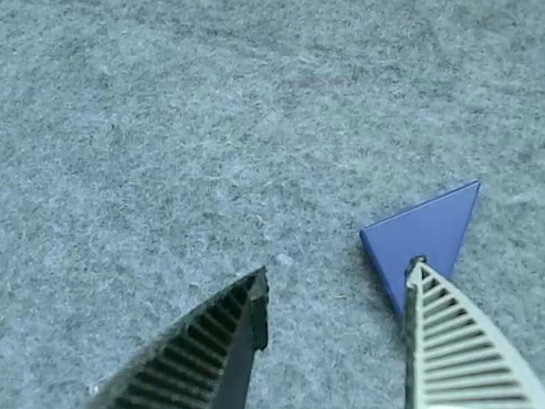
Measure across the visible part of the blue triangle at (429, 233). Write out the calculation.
Physical size ≈ 2.7 cm
Edges: (418, 206), (449, 279)
Apparent size = √((449 - 418)² + (279 - 206)²) = 79 px
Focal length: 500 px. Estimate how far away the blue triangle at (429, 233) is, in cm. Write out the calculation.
Depth = focal length × physical size / apparent size = 500 × 2.7 / 79 = 17.1 cm
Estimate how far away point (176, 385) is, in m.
0.089
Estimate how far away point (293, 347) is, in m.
0.174
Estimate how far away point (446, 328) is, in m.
0.101
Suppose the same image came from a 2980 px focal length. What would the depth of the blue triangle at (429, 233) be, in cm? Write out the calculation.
Depth = focal length × physical size / apparent size = 2980 × 2.7 / 79 = 101.8 cm
